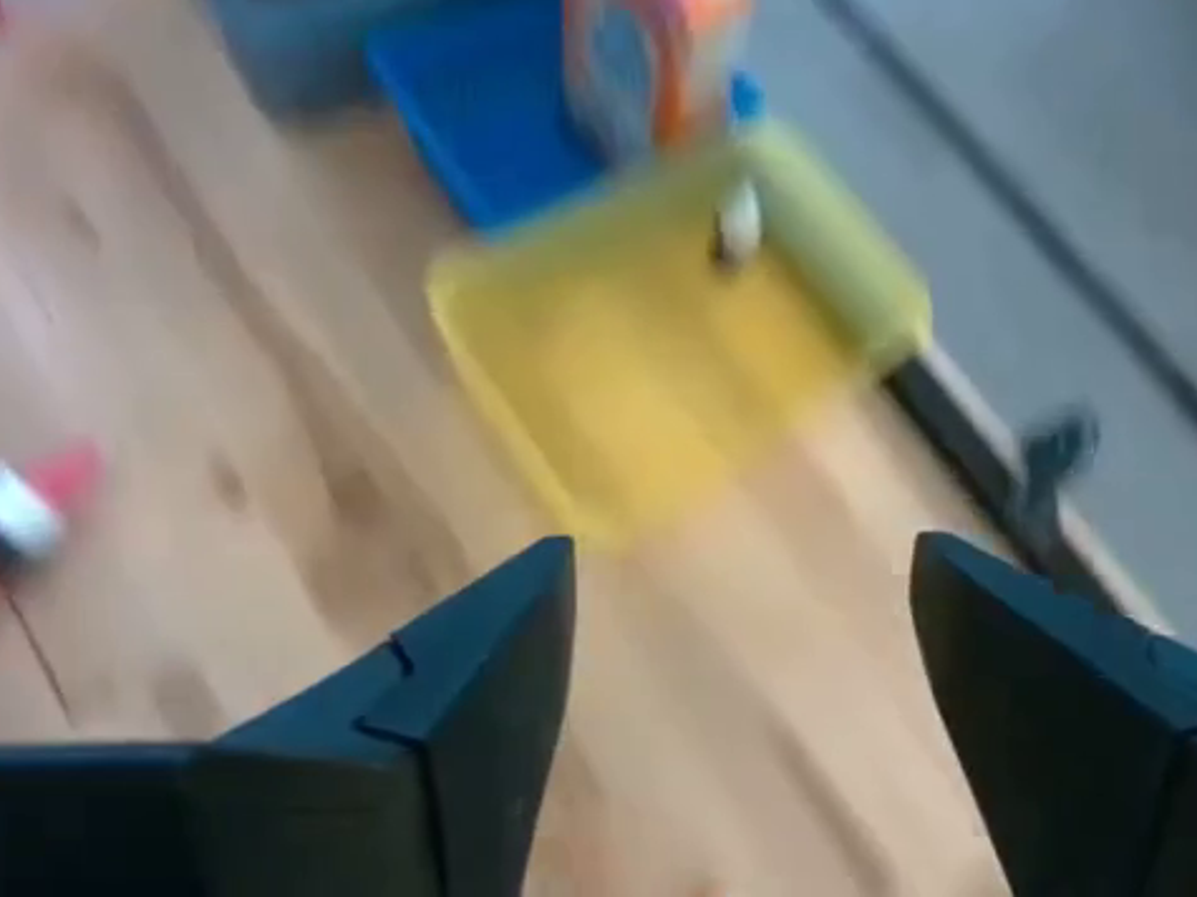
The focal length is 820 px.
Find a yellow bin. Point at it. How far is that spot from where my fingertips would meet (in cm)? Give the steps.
Where the fingertips would meet: at (762, 577), depth ≈ 10.9 cm
Yellow bin: at (648, 359), depth ≈ 39.0 cm
Forward = object depth - fingertip depth = 39.0 - 10.9 = 28.1 cm
Right of the fingertips ≈ -2.7 cm
Down from the fingertips ≈ -5.6 cm
Straight-line distance = √(forward² + right² + down²) = √(28.1² + (-2.7)² + (-5.6)²) = 28.8 cm
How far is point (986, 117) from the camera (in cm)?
171.0
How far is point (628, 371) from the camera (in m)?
0.385
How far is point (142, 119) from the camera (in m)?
0.385
